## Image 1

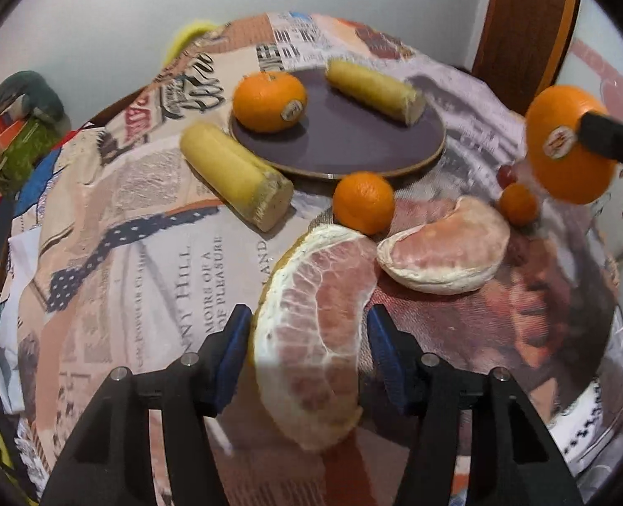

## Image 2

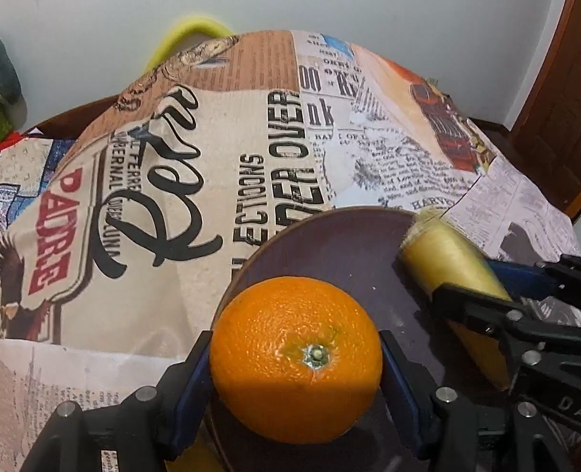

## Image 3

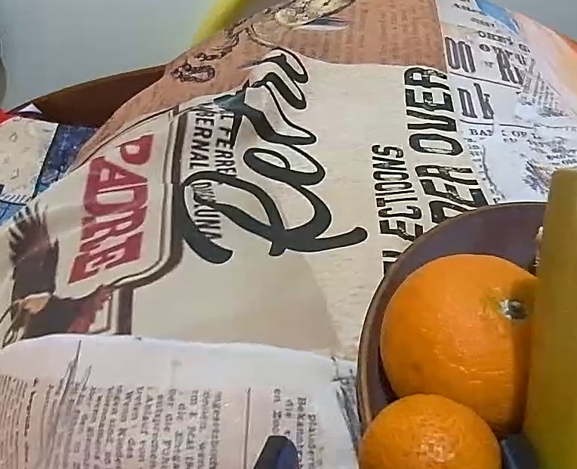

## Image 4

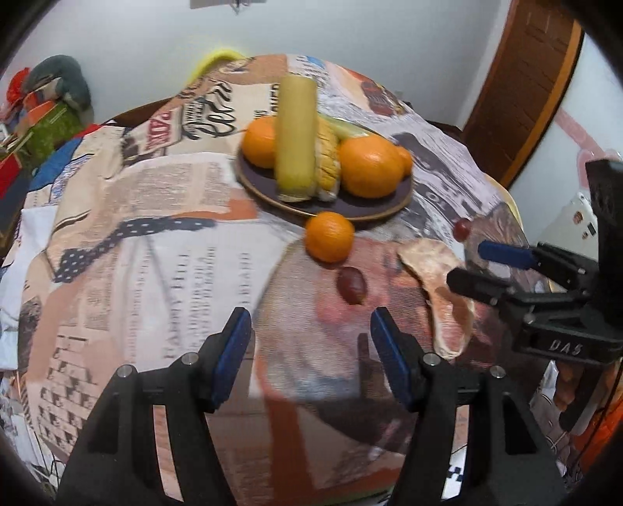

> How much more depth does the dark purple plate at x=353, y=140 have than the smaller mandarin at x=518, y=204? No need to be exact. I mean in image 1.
6cm
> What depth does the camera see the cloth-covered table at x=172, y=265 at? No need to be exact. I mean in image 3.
20cm
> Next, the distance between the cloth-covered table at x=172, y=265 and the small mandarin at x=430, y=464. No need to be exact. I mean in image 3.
14cm
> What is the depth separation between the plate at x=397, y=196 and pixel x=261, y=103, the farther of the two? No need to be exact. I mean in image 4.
18cm
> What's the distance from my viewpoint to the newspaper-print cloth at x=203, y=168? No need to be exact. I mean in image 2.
27cm
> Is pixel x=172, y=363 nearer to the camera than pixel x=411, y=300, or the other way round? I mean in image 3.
pixel x=411, y=300
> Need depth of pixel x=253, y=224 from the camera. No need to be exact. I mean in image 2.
20cm
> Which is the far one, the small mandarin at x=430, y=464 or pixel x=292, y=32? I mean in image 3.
pixel x=292, y=32
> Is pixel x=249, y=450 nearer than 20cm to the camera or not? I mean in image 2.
yes
